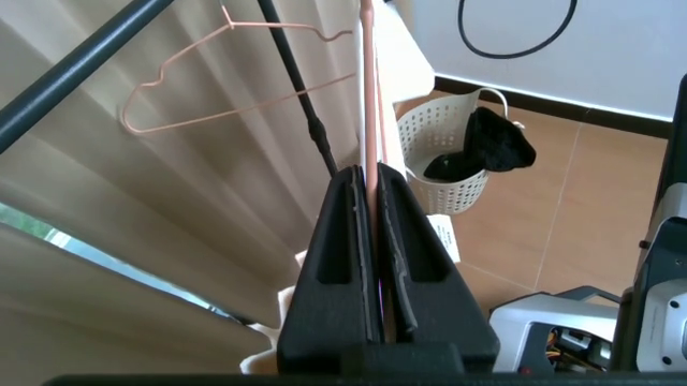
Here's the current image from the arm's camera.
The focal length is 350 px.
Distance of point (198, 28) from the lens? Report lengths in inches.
25.8 inches
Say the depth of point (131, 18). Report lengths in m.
0.320 meters
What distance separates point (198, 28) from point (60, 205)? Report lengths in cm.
38.6 centimeters
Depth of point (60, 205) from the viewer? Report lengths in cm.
52.8 centimeters
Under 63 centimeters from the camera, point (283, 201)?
No
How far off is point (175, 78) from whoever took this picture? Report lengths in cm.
65.2 centimeters
